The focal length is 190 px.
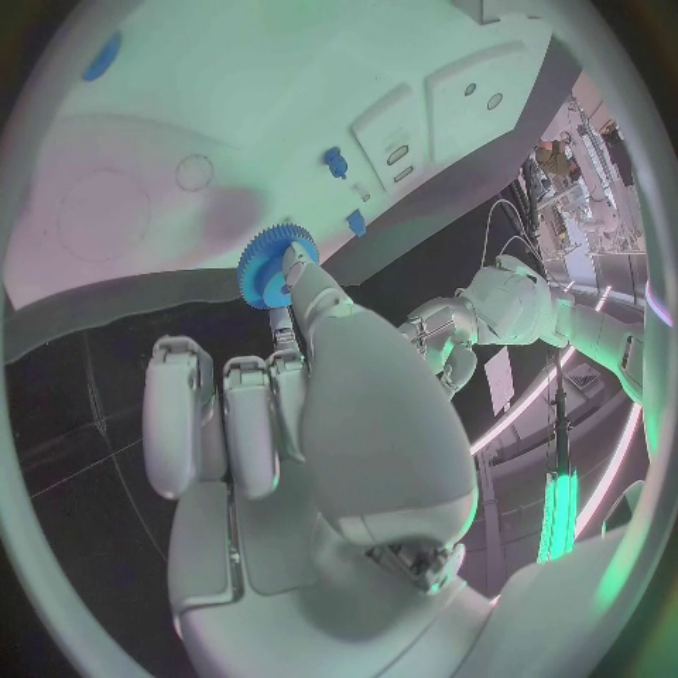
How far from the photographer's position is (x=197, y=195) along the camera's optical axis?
0.096 meters

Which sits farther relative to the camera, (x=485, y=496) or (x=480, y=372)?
(x=485, y=496)

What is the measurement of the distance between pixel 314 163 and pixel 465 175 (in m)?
0.306

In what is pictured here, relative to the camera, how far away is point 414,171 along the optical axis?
0.594 ft

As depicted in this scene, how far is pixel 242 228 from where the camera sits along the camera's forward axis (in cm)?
15.6

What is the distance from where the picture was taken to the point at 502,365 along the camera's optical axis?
0.916m

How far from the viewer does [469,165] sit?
0.718 feet

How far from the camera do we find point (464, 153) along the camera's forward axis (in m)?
0.178

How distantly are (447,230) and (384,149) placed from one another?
0.622 metres

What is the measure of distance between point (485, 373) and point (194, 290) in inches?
52.09

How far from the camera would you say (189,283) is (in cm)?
17.5

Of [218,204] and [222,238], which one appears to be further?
[222,238]

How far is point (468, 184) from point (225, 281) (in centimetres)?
47.0

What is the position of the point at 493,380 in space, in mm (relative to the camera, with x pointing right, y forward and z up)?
(990, 917, -208)

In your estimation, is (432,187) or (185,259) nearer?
(185,259)

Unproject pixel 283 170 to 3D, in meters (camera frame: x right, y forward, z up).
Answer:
(-0.038, 0.122, 0.104)

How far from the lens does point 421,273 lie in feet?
2.220
